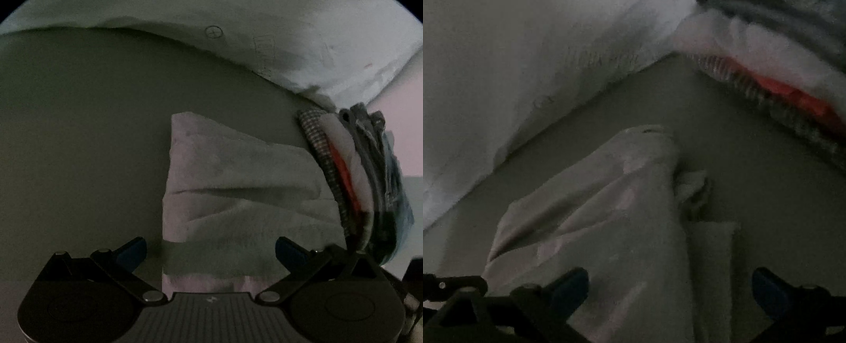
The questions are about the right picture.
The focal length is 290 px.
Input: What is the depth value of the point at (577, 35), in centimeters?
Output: 37.8
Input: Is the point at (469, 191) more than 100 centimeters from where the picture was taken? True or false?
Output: false
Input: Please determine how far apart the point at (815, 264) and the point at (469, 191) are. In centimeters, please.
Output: 65.3
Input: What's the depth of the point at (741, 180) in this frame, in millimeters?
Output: 239
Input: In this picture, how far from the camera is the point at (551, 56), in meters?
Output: 0.398
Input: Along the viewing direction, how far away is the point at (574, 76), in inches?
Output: 16.6
